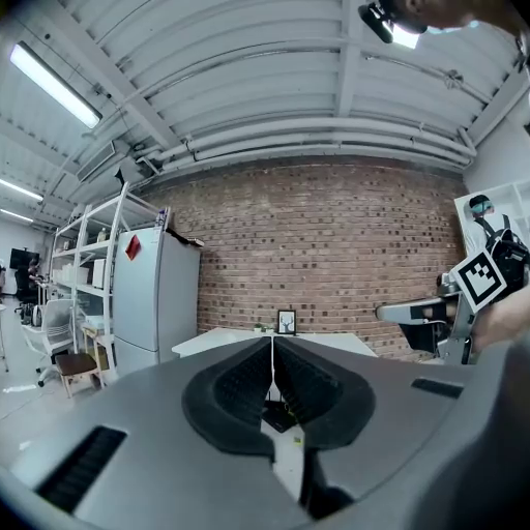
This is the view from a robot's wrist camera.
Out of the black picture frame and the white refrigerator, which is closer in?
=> white refrigerator
